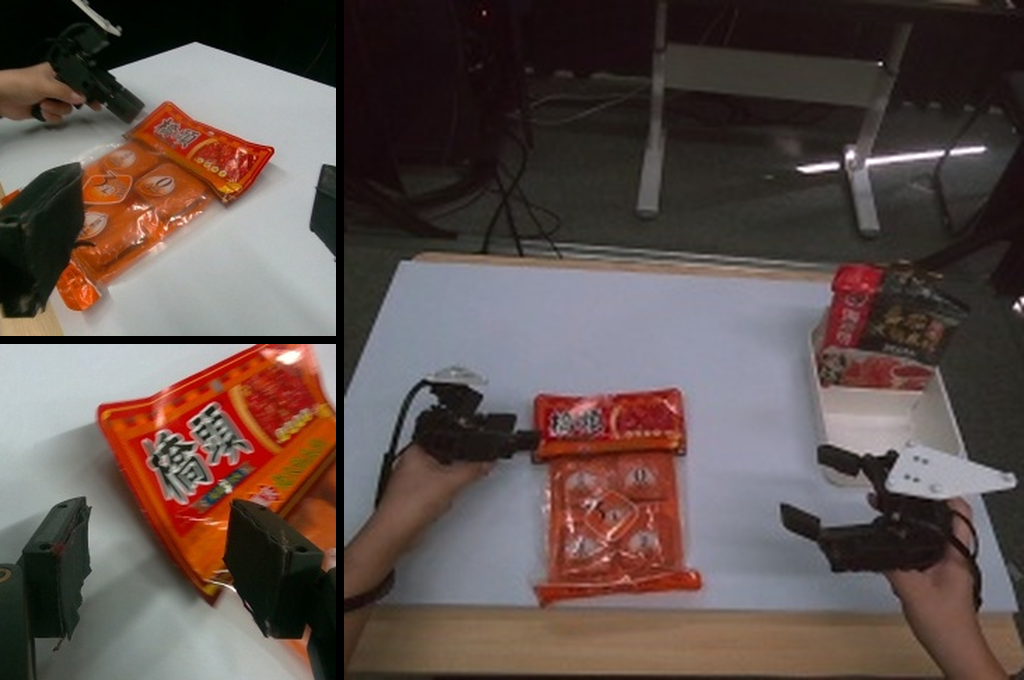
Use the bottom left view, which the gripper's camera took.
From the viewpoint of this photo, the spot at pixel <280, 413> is 19 cm away.
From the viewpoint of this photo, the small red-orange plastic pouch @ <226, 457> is 16 cm away.
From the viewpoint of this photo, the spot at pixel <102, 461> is 14 cm away.
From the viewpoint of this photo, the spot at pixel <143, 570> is 12 cm away.
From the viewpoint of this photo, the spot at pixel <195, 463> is 15 cm away.
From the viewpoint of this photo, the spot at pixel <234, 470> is 16 cm away.
